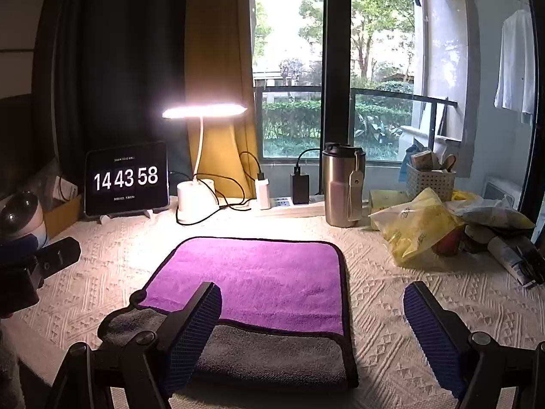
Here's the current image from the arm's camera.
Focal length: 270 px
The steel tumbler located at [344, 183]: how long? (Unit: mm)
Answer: About 170mm
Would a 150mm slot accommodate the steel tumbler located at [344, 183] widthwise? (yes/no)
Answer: Yes
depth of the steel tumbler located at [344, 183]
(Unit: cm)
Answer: About 51.4cm
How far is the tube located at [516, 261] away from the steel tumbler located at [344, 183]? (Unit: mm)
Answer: About 361mm
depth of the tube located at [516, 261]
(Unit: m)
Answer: About 0.357m
